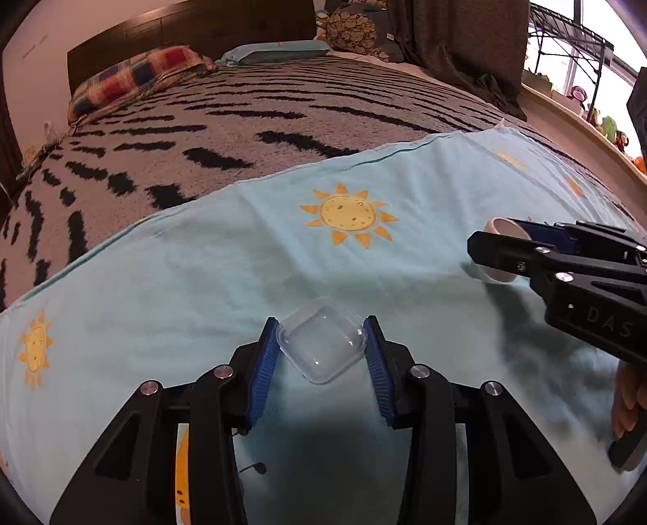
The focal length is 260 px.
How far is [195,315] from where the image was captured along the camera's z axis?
0.13 m

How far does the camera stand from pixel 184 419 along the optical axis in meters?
0.06

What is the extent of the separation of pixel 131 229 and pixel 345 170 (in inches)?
7.71

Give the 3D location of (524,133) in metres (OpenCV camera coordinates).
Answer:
(0.491, -0.313, 0.416)

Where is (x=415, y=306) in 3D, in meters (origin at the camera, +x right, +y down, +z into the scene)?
(0.048, 0.023, 0.127)

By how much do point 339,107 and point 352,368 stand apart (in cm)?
37.6

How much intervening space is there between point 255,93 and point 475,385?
581 millimetres

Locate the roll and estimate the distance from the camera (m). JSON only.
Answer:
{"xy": [501, 275], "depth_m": 0.120}

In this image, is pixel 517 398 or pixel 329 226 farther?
pixel 329 226

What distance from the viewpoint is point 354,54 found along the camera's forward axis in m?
1.06

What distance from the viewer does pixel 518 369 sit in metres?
0.10

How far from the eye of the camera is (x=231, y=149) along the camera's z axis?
0.26 meters

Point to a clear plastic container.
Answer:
(322,345)

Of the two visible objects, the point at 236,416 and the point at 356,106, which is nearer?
the point at 236,416

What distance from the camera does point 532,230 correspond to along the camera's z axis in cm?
11.8

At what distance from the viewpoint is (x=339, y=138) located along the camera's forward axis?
26.2cm

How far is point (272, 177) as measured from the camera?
204mm

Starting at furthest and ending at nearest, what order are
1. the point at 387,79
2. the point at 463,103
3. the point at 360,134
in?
the point at 387,79, the point at 463,103, the point at 360,134

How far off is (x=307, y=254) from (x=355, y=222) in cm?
4.4
